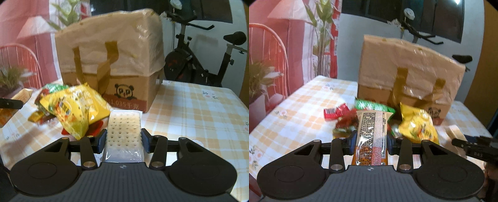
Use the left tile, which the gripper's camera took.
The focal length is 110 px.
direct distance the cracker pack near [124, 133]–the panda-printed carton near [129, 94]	13 centimeters
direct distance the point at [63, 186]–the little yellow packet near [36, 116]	32 centimeters
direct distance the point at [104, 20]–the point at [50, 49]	56 centimeters
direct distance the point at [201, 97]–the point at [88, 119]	32 centimeters
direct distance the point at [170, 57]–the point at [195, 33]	49 centimeters
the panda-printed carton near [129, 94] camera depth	25 centimeters
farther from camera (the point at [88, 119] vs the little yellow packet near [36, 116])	The little yellow packet near [36, 116]
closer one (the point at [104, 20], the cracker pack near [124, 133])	The cracker pack near [124, 133]
